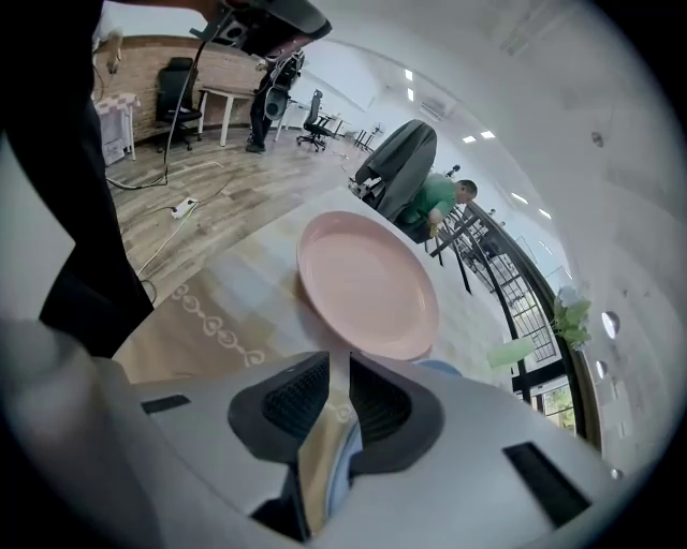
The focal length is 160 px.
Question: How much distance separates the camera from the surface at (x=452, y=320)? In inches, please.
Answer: Roughly 12 in

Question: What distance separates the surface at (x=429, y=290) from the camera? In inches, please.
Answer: Roughly 11 in

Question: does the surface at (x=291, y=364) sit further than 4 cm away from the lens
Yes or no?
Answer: Yes

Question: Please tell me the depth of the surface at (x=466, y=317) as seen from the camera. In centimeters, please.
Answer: Roughly 36 cm

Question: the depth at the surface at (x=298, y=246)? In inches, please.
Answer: Roughly 7 in

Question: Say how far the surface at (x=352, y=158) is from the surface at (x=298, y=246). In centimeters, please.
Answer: Roughly 489 cm

